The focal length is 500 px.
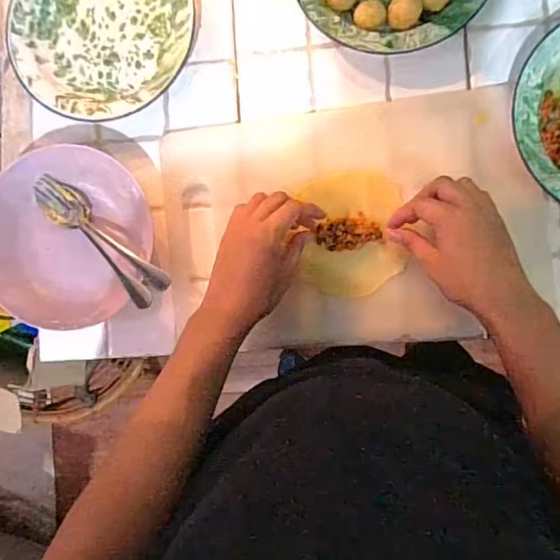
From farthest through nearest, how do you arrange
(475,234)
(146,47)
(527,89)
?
(146,47), (527,89), (475,234)

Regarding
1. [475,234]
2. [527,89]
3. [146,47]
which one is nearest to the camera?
[475,234]

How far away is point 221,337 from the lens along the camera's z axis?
0.45 metres

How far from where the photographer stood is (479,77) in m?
0.55

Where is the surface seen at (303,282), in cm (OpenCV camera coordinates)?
(2.5, 0.3, 54.3)

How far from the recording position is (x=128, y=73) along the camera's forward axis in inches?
22.78

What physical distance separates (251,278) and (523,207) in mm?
296

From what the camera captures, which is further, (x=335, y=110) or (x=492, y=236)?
(x=335, y=110)

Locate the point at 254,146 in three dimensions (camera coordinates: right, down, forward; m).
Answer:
(-0.029, -0.148, 0.561)

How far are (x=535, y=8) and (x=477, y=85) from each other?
101 millimetres

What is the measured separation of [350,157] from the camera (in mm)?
549

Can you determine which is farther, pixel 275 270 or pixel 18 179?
pixel 18 179

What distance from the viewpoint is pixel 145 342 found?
557 millimetres

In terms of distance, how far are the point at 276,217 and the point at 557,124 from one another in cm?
31.3

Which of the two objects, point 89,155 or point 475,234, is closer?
point 475,234

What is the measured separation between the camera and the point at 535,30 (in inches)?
21.59

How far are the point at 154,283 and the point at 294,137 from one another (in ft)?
0.72

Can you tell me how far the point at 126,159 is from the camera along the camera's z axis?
0.57 m

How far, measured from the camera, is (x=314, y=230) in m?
0.54

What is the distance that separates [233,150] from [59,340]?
29.7 cm

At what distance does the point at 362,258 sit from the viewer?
54.1 cm

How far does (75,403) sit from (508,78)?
97.1 cm

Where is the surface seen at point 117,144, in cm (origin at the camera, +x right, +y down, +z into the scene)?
(-18.8, -15.6, 57.5)
